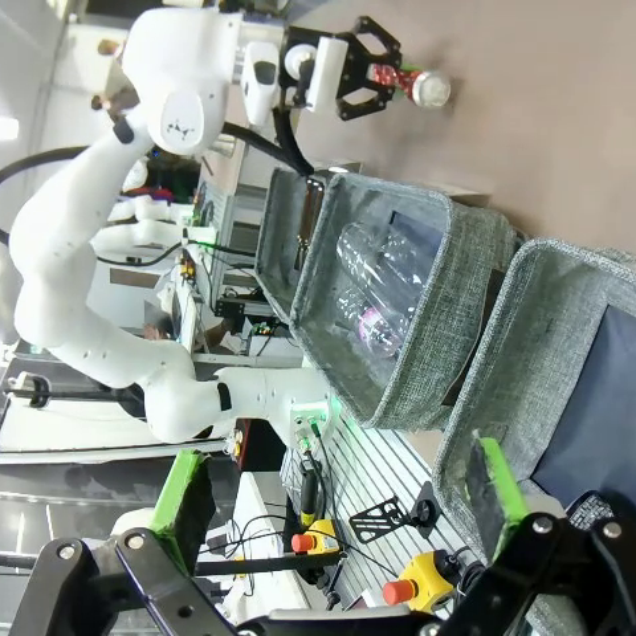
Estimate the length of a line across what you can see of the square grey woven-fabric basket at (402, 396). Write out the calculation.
Actual size ≈ 22.0 cm
Edges: (353, 418), (431, 191)
Apparent size = √((431 − 353)² + (418 − 191)²) = 240 px
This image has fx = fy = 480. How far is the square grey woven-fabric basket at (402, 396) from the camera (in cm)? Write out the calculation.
Depth = focal length × actual size / apparent size = 480 × 22.0 / 240 = 44.0 cm
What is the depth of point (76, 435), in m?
3.50
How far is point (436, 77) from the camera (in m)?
0.48
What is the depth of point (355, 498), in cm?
92.0
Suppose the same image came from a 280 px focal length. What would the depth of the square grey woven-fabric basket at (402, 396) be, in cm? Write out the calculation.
Depth = focal length × actual size / apparent size = 280 × 22.0 / 240 = 25.7 cm
